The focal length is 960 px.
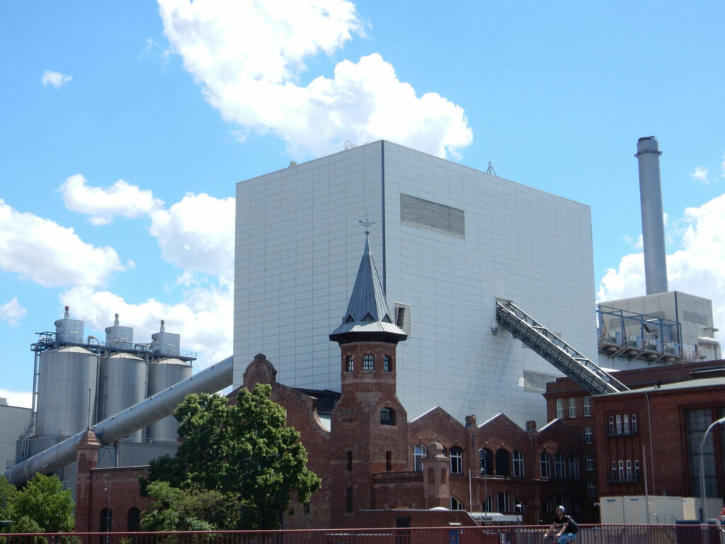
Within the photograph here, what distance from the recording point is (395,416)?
69.0 m

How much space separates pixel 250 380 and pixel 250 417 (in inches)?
508

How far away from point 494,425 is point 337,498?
56.4 ft

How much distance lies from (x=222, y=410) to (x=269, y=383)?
9624mm

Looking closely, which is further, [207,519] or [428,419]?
[428,419]

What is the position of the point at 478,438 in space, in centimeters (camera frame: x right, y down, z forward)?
(936, 1334, 7706)

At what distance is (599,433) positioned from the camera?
73.9m

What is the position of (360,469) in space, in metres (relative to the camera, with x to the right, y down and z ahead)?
(-0.17, 13.74, 66.81)

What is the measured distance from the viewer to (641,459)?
70938mm

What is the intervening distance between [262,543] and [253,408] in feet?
103

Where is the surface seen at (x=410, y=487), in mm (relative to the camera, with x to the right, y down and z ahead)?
(3221, 14528, 64625)

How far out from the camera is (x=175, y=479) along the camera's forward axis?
6500 cm

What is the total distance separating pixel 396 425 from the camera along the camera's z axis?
68.9 m

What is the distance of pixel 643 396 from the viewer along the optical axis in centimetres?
7144

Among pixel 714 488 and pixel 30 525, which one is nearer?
pixel 714 488

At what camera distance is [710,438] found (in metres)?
67.7

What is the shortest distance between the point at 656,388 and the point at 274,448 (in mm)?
30291

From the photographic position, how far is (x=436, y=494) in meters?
63.0

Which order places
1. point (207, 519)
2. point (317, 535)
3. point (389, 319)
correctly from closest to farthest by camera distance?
point (317, 535) → point (207, 519) → point (389, 319)

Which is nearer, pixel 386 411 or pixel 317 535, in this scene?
pixel 317 535

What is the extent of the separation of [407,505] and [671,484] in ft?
64.4

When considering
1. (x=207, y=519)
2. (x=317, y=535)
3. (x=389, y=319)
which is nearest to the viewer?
(x=317, y=535)

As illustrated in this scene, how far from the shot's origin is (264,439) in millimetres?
62531
